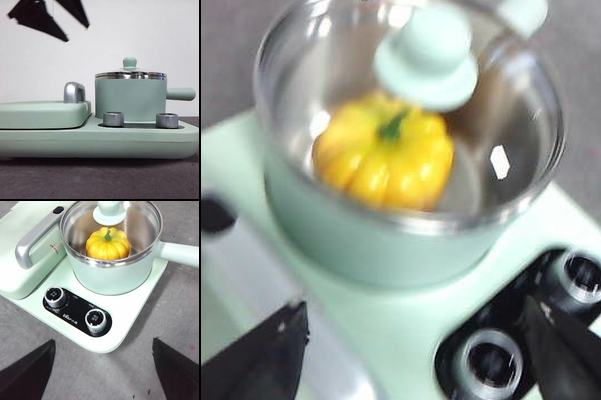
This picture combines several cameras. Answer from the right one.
Please identify which of the yellow pumpkin near 384,151 and the lid near 428,56 is closest to the gripper fingertips.
1: the lid
2: the yellow pumpkin
1: the lid
